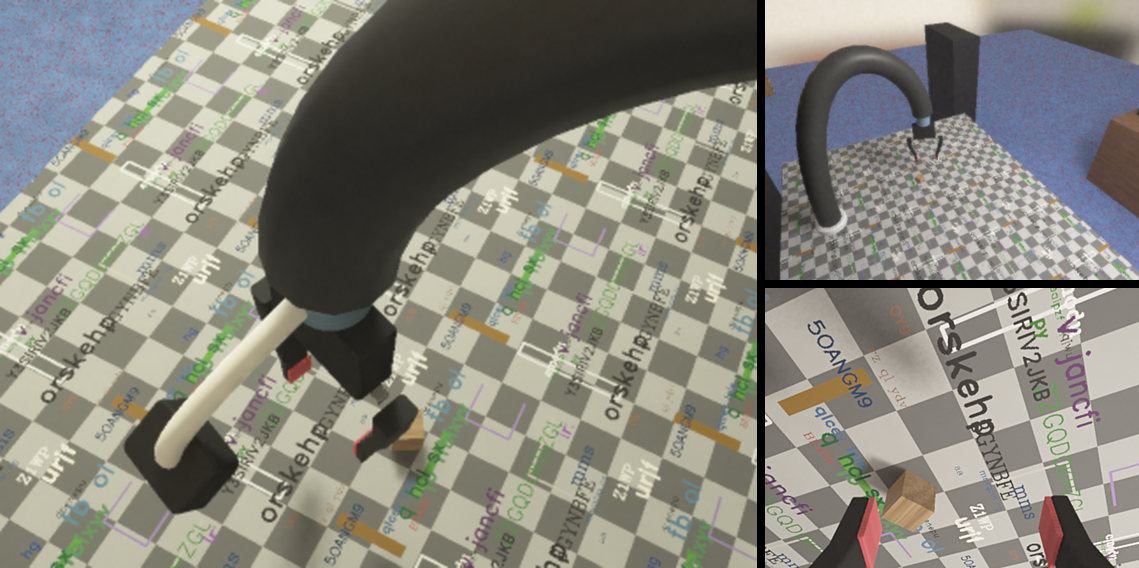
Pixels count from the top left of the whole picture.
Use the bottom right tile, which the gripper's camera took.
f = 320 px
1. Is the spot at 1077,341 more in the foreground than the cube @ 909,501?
Yep
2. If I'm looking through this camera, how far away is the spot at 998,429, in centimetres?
17.6 centimetres
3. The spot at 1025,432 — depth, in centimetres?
17.6 centimetres
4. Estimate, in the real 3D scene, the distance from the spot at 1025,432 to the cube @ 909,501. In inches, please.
2.9 inches
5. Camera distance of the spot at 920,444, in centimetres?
18.1 centimetres
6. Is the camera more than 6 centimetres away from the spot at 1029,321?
Yep
